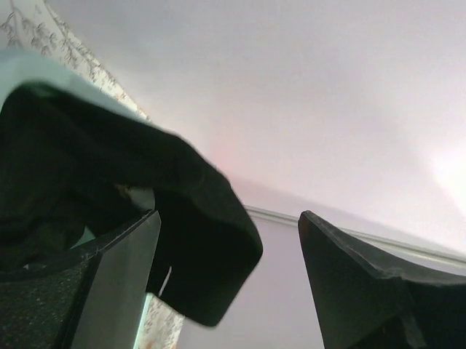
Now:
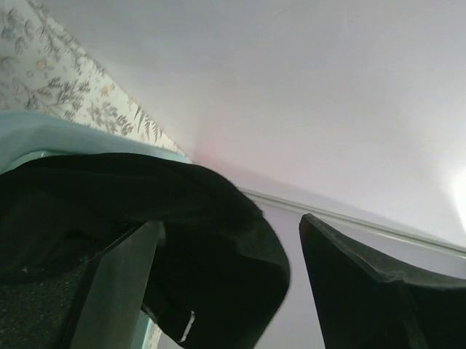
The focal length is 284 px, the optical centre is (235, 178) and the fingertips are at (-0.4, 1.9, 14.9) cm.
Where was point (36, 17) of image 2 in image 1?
[59, 31]
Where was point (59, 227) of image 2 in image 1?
[62, 180]
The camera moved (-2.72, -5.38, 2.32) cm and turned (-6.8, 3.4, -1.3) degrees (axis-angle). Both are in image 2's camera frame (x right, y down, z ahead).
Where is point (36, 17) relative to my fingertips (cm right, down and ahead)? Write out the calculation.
Match in image 1: (59, 31)
Lens distortion: small
With the camera's turn undone = (59, 31) rotated by (6.8, -3.4, 1.3) degrees = (24, -27)
Disparity in y = -27 - 17 = -44 px
Pixels from centre = -27 - 178 = -205 px
Depth = (focal length × move down - pixels from centre × move ahead) / disparity = (284 × (-5.38) - (-205) × 2.32) / (-44) = (-1527.92 - (-475.6)) / (-44) = -1052.32 / (-44) = 23.9 cm
Right of the camera ≈ -17.0 cm
Down from the camera ≈ -13.7 cm
From the fingertips = (right, down, depth) - fingertips = (-17.0, -13.7, 23.9) - (-0.4, 1.9, 14.9) = (-16.6, -15.6, 9.0) cm
Would the fingertips close on that exact spot? no
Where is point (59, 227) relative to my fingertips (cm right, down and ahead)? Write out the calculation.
Match in image 1: (62, 180)
Lens distortion: small
With the camera's turn undone = (62, 180) rotated by (6.8, -3.4, 1.3) degrees = (37, 141)
Disparity in y = 141 - 227 = -86 px
Pixels from centre = 141 - 178 = -37 px
Depth = (focal length × move down - pixels from centre × move ahead) / disparity = (284 × (-5.38) - (-37) × 2.32) / (-86) = (-1527.92 - (-85.84)) / (-86) = -1442.08 / (-86) = 16.8 cm
Right of the camera ≈ -10.6 cm
Down from the camera ≈ 2.9 cm
From the fingertips = (right, down, depth) - fingertips = (-10.6, 2.9, 16.8) - (-0.4, 1.9, 14.9) = (-10.2, 1.0, 1.9) cm
Would the fingertips close on that exact spot? no
